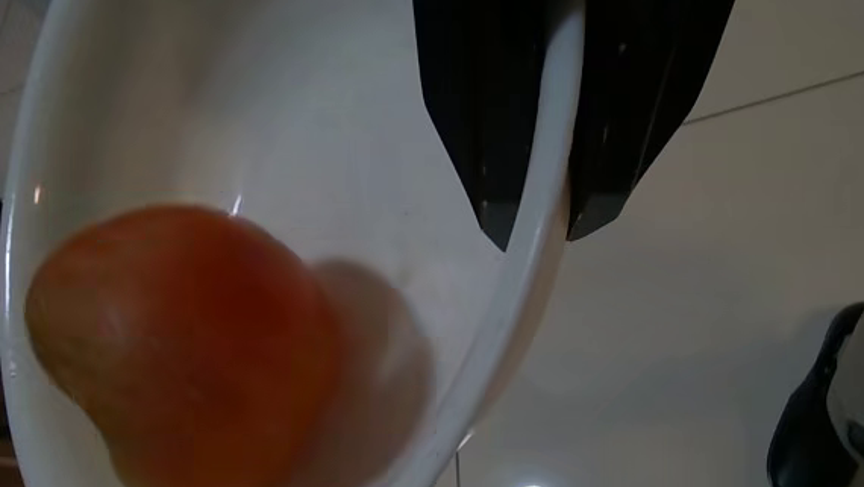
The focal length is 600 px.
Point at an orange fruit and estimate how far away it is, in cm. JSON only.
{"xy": [181, 358], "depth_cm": 11.0}
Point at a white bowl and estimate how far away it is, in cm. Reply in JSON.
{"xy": [453, 433], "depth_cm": 7.2}
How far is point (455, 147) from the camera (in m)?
0.074
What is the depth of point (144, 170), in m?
0.170
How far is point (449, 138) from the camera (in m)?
0.074
